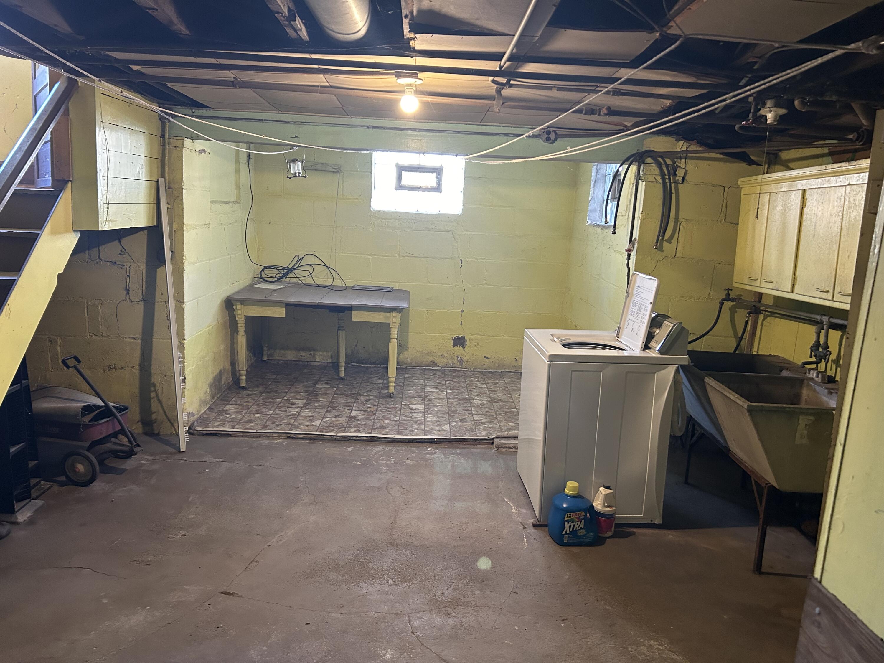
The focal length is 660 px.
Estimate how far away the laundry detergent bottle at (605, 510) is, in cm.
338.1
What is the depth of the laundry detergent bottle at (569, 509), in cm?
329.0
